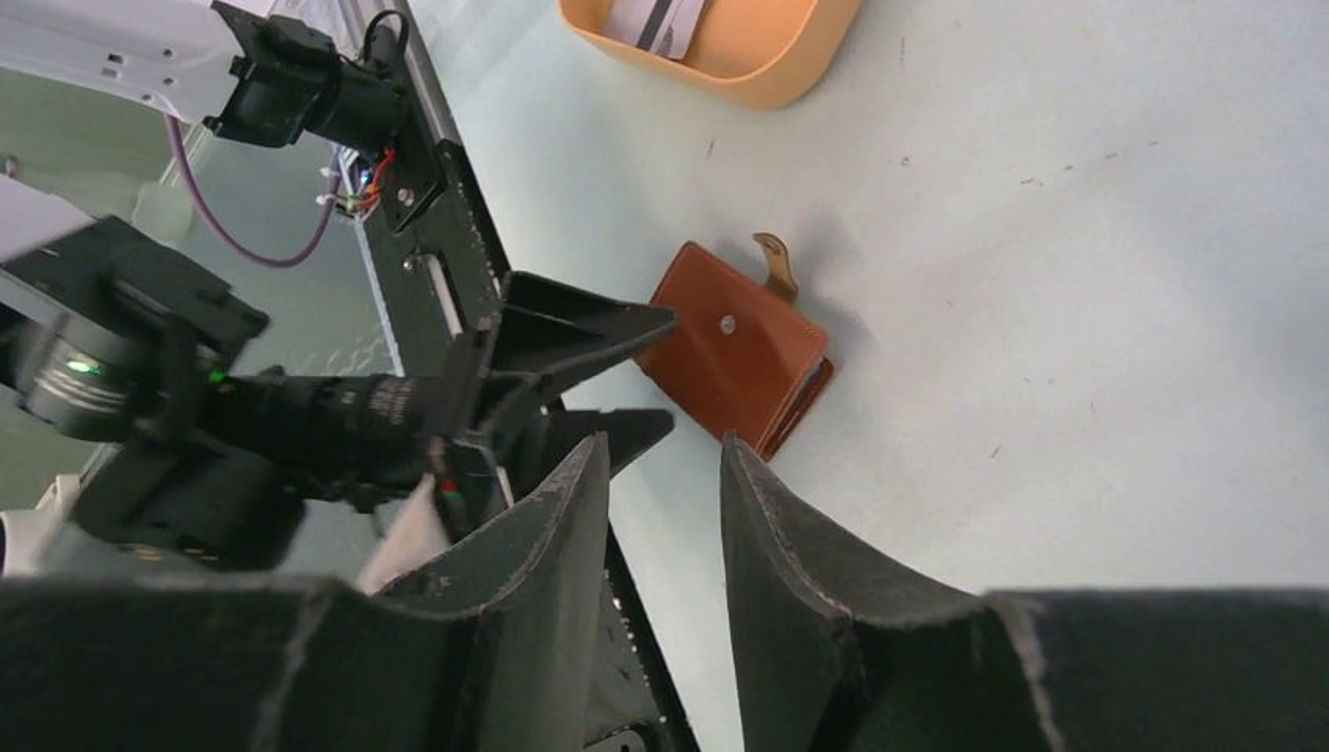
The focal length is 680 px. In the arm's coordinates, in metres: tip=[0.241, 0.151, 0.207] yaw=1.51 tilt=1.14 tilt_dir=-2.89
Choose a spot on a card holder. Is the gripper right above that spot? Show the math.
Card holder: at (734, 348)
Spot straight below the gripper: (904, 465)
Gap right in the image ≈ -0.076 m
Gap up in the image ≈ 0.060 m
Image right, in the arm's axes = (cos(yaw), sin(yaw)) = (cos(1.51), sin(1.51)) = (0.061, 0.998)
Image up, in the arm's axes = (-sin(yaw), cos(yaw)) = (-0.998, 0.061)
Move = gap right * image right + gap up * image up = -0.076 * (0.061, 0.998) + 0.060 * (-0.998, 0.061) = (-0.065, -0.072) m
New position = tip + move = (0.241, 0.151) + (-0.065, -0.072) = (0.176, 0.079) m
Length of the move = sqrt((-0.065)^2 + (-0.072)^2) = 0.097 m
Lined up (within 0.02 m)? 0.097 >= 0.02, so no
